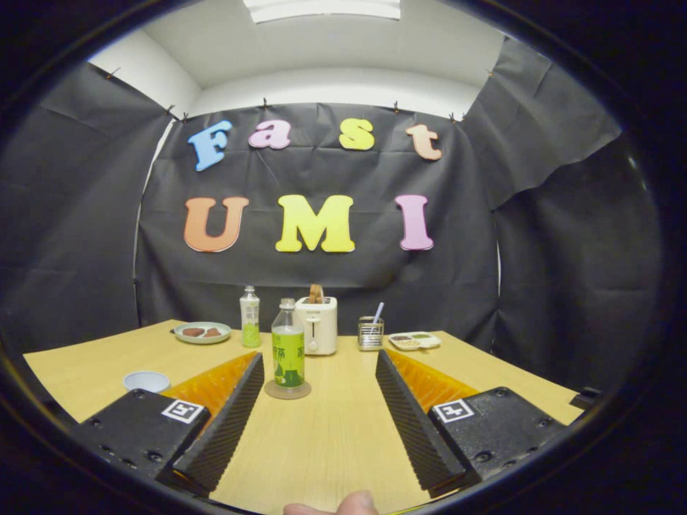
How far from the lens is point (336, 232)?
3.075ft

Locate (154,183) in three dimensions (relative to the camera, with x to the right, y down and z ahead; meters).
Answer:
(-1.011, -0.480, 0.871)

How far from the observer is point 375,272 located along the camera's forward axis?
910 mm

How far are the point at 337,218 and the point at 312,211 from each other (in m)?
0.111

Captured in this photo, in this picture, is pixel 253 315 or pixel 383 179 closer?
pixel 253 315

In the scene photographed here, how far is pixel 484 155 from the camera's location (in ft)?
2.933

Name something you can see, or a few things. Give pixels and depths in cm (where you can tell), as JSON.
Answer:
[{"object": "divided dish", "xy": [415, 340], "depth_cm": 68.7}, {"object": "wire holder", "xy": [371, 332]}, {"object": "low pale cup", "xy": [147, 380]}, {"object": "clear bottle", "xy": [287, 350]}, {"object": "white toaster", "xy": [317, 324], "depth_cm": 59.4}, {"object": "round coaster", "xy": [283, 394], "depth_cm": 33.4}]

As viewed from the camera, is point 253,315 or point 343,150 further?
point 343,150

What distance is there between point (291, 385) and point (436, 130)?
1432 mm

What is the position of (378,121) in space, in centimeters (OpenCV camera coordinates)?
(21.1, -84.4, 102.6)

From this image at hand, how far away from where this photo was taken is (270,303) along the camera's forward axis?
2.847 feet

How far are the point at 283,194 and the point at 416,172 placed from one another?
0.632 m

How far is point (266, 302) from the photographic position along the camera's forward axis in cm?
86.7

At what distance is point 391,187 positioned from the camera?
3.202 ft

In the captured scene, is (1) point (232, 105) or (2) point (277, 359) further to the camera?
(1) point (232, 105)

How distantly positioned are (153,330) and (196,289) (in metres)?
0.309

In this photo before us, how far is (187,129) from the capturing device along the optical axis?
944 millimetres

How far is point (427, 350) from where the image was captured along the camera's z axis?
0.629m
